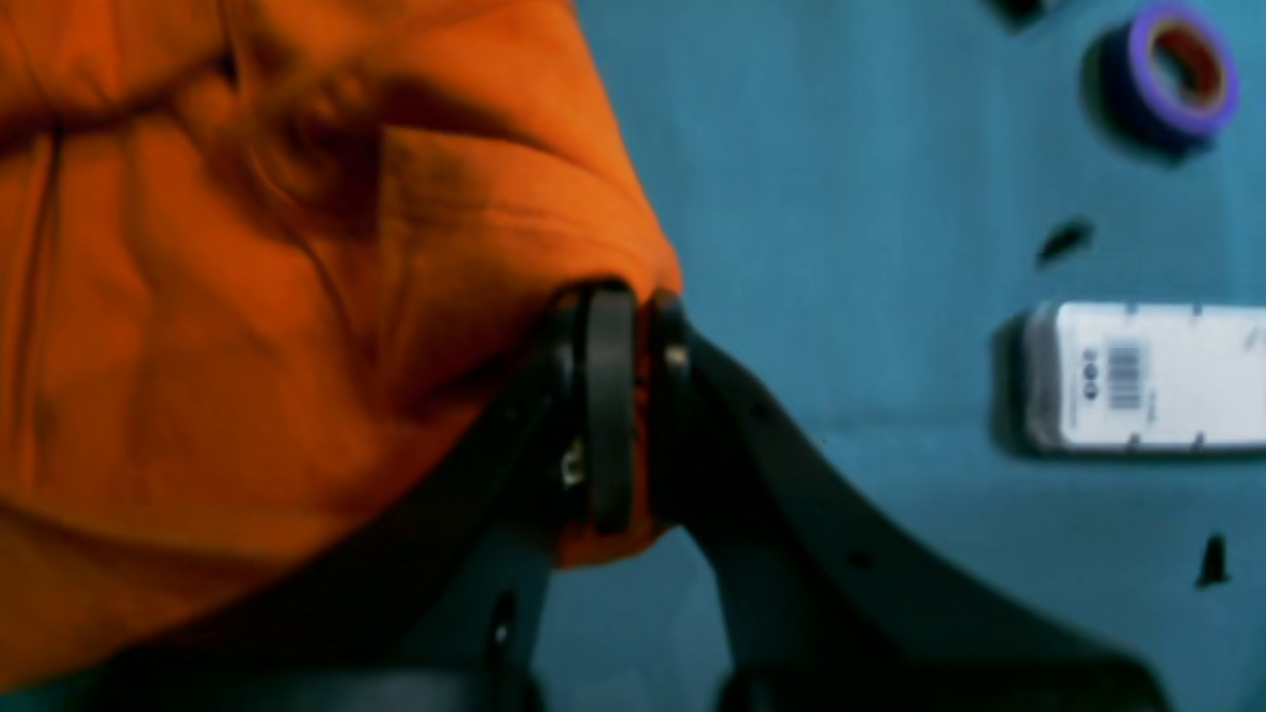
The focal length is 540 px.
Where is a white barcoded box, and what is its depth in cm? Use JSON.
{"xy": [1147, 375], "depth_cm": 17.1}
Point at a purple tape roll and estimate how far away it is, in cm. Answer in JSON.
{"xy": [1172, 74], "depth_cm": 18.9}
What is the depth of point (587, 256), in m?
0.108
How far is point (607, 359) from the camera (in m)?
0.094
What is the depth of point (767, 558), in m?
0.068
